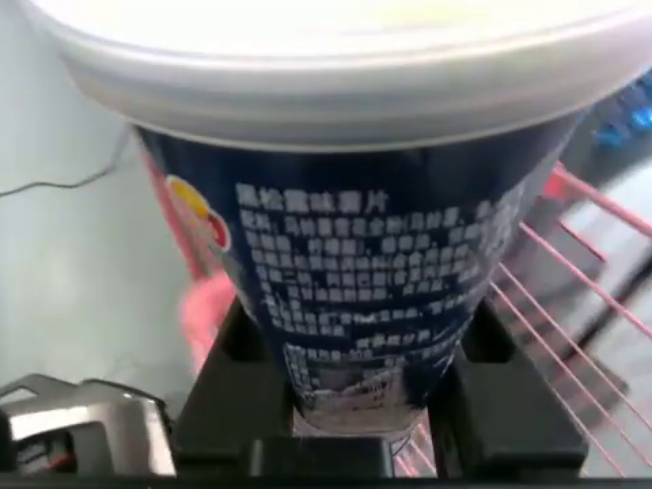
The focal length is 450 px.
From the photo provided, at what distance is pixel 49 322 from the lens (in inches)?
45.22

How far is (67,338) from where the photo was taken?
43.91 inches

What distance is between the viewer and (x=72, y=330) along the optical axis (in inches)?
44.30

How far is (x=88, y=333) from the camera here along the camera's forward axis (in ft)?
3.654

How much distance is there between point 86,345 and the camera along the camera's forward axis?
109.8 centimetres

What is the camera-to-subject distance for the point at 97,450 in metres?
0.710

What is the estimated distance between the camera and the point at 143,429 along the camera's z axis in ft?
2.355

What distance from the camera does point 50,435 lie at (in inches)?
29.01
